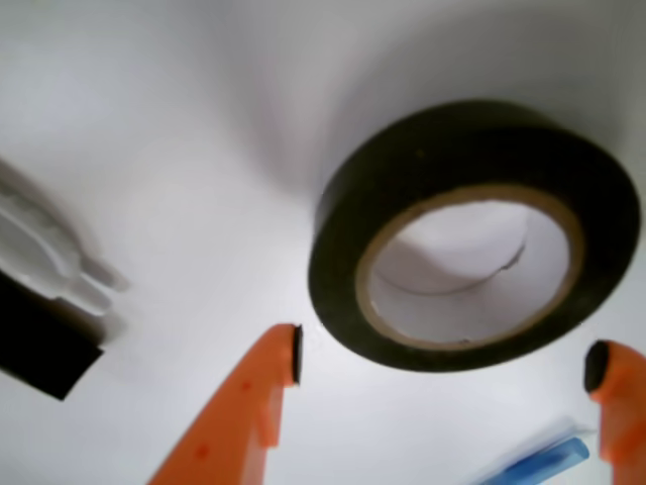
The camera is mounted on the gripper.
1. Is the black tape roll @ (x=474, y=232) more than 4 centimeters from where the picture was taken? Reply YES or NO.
YES
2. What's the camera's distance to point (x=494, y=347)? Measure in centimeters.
8.2 centimeters.
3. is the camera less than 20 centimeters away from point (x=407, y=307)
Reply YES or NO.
YES
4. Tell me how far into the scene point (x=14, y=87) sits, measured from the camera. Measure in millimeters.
Its depth is about 64 millimeters.
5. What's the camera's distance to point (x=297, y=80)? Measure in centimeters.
Looks like 6.4 centimeters.
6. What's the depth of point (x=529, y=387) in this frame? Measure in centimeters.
Depth: 12.0 centimeters.
